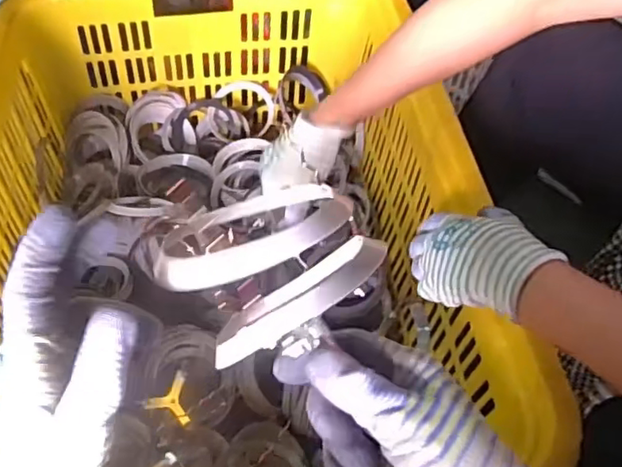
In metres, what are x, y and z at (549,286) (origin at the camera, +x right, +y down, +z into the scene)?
(0.177, 0.043, 0.479)

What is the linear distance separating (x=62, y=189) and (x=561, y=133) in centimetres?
74.9

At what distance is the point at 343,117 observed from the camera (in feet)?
2.022

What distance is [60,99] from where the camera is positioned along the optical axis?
0.960 m

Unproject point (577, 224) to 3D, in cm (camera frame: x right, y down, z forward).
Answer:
(32.1, -0.7, 78.7)

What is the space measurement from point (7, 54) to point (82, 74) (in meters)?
0.175

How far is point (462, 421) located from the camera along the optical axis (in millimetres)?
295

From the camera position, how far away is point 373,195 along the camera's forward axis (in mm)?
963

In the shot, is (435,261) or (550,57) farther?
(550,57)

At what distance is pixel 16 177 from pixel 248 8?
1.522 feet

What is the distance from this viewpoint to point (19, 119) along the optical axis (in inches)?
32.71

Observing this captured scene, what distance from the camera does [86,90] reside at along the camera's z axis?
99.3 centimetres

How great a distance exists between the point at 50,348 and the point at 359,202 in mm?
749

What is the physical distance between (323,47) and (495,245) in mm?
622

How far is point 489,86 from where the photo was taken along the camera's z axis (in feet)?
2.544

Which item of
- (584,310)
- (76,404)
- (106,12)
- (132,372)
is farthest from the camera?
(106,12)

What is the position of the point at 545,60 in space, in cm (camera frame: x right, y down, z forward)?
(25.8, -19.2, 73.8)

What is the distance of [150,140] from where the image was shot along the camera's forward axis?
1078mm

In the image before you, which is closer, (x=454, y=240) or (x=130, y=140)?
(x=454, y=240)

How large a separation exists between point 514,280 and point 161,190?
2.089 feet

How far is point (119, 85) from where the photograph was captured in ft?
3.335

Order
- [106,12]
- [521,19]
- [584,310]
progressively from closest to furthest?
[584,310], [521,19], [106,12]

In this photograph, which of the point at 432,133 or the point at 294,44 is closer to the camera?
the point at 432,133
